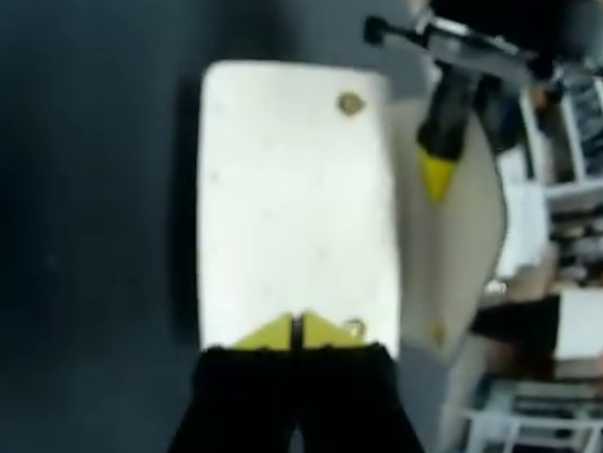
Question: Tell me how far into the scene the white panel at pixel (297,198) sits, measured from the camera.
Answer: About 20.1 centimeters.

Question: Tell me how far into the scene the point at (33,150) sits, measured from the camera.
Answer: About 15.4 centimeters.

Question: Tell me how far into the scene the point at (209,102) sits, measured from the camera.
Answer: About 18.8 centimeters.

Question: Tell me how far into the scene the point at (480,391) sits, measured from the camera.
Answer: About 284.1 centimeters.

Question: Tell me how far into the scene the point at (374,27) sits, measured from the camera.
Answer: About 14.2 centimeters.

Question: Tell me how far into the scene the point at (523,291) sits, measured from the camera.
Answer: About 355.6 centimeters.

Question: Need to know how much deeper the point at (283,34) is than the point at (180,274).
Answer: About 8.0 centimeters.

Question: Determine the distance from the point at (180,274) to the white panel at pixel (297,198).
Answer: About 10.2 centimeters.

